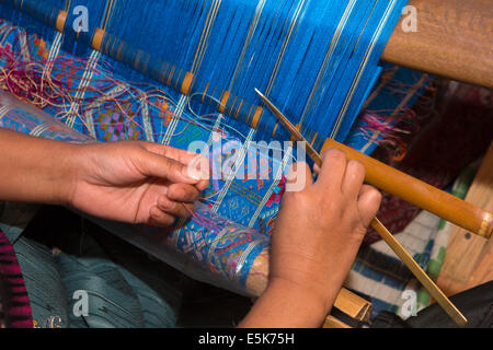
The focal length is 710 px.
Prompt: What is the true 3D distance from the wooden stick near column 380, row 230 to the surface at column 158, row 31 in mm? A rough figure will do.
Response: 411 mm

Prompt: What is the true 3D distance from the surface at column 328, row 226 to the surface at column 412, row 62 in mm? A rough figure will do.
Response: 207 mm

Prompt: Could you estimate how far the wooden stick near column 380, row 230 is from the camera in mm? A rough figure will do.
Response: 741 mm

